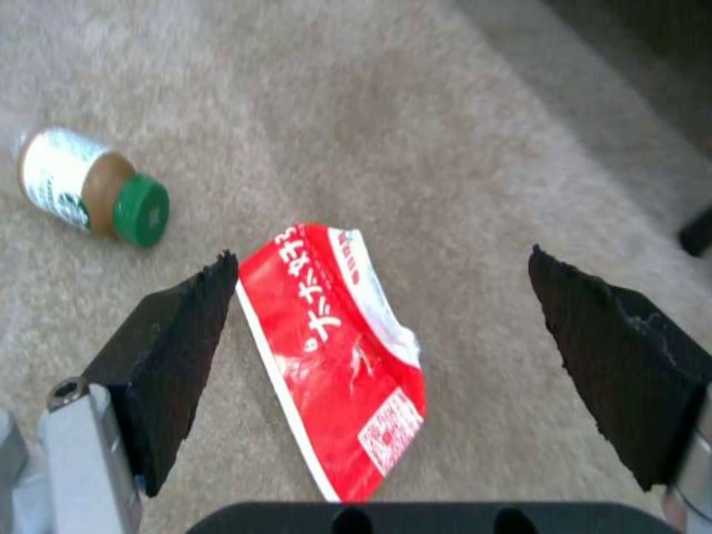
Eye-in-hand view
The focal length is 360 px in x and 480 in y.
closer to camera (point (x=569, y=346) vs point (x=465, y=240)): Point (x=569, y=346).
depth to point (x=47, y=139): 0.257 meters.
point (x=72, y=58) depth value: 0.366 meters.
point (x=485, y=342) distance to camera: 0.294 meters.
point (x=53, y=218) camera depth: 0.292 meters.
distance between point (x=72, y=58) and point (x=29, y=308): 0.215 meters.
